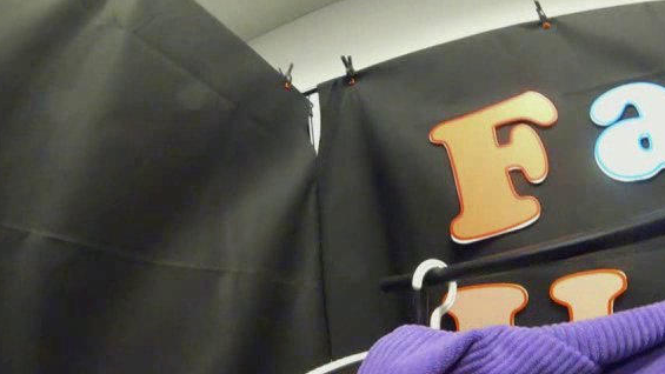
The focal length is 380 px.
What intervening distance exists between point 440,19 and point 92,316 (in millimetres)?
2066

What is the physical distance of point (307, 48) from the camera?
2262mm

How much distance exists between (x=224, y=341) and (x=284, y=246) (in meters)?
0.279

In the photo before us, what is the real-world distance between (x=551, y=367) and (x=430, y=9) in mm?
2175

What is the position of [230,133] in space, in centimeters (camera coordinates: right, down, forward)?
(-21.0, -12.4, 74.5)

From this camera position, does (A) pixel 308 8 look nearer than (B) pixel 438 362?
No

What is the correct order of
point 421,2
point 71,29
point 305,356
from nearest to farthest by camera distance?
point 71,29 → point 305,356 → point 421,2

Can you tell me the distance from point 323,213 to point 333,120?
302 millimetres

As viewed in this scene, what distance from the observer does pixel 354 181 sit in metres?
0.902

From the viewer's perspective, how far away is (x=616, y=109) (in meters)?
0.565

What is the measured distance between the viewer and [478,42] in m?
0.873

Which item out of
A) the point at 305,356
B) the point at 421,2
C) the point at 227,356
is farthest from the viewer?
the point at 421,2

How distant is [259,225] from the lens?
74.2 centimetres

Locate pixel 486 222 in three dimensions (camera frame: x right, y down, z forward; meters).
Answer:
(0.286, 0.075, 0.656)

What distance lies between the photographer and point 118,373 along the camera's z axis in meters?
0.385

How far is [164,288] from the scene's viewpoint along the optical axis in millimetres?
508

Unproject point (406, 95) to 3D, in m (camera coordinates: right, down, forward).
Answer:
(0.183, -0.263, 0.911)

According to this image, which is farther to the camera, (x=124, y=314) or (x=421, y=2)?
(x=421, y=2)

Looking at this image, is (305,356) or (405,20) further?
(405,20)

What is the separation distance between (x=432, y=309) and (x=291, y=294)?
0.413 m

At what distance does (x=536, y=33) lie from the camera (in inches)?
30.31

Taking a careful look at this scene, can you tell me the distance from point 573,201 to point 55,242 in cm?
79.9

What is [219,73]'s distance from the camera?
75.8 centimetres
